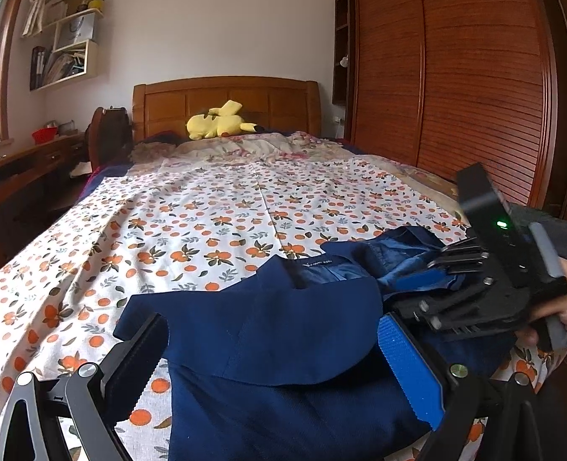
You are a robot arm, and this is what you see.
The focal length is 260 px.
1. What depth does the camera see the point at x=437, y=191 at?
About 77.8 cm.
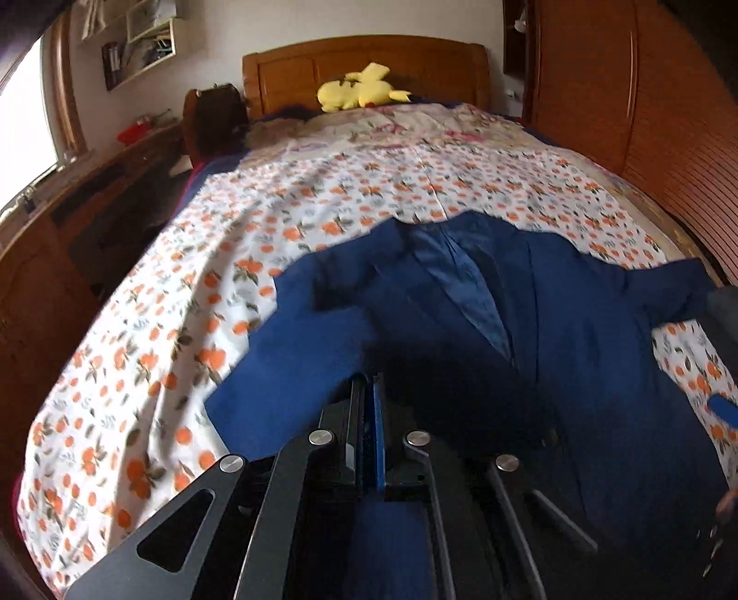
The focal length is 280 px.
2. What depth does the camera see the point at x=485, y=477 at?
About 6.8 cm.
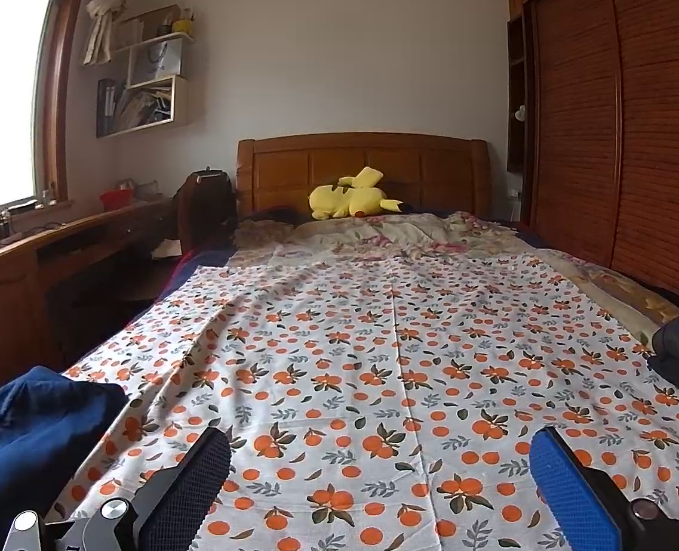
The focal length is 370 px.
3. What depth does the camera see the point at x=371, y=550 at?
About 25.5 cm.
